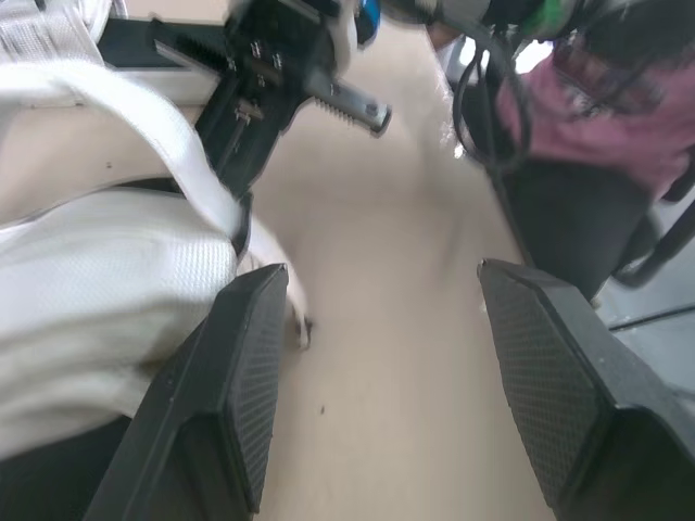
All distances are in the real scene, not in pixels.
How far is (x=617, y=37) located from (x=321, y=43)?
0.209 meters

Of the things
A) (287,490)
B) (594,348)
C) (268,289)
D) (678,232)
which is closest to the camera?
(594,348)

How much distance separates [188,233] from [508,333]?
0.076 metres

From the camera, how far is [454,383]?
0.540ft

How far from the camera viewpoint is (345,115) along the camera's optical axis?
19.8 cm

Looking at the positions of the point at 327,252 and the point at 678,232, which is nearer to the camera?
the point at 327,252

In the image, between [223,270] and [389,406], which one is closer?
[223,270]

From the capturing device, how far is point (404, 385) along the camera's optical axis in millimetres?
161

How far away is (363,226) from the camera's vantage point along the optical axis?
226 millimetres

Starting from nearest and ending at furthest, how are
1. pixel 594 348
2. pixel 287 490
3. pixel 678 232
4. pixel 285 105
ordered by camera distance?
pixel 594 348 → pixel 287 490 → pixel 285 105 → pixel 678 232

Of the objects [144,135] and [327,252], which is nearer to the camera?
[144,135]

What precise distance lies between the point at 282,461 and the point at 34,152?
0.212 meters

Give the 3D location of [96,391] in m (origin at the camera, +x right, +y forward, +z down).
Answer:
(-0.055, 0.092, 0.030)

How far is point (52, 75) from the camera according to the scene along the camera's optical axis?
9.7 centimetres

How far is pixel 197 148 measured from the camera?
0.371 ft

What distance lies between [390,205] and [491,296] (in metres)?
0.150

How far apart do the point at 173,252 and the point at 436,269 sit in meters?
0.142

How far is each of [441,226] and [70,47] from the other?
0.778ft

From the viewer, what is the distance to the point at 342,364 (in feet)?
0.538

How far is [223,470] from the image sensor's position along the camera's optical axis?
0.061m

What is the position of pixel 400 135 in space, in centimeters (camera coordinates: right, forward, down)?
(3.5, 30.3, -8.4)

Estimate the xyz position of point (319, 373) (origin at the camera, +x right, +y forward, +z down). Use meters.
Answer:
(-0.012, 0.159, 0.045)

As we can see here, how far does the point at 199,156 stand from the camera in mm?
112
